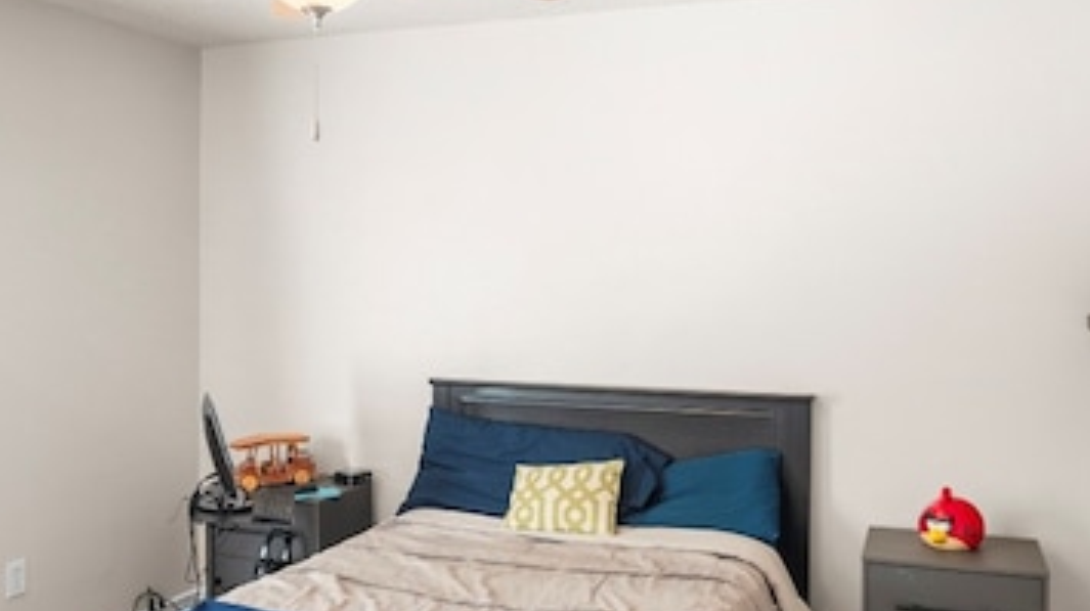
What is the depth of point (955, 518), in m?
3.100
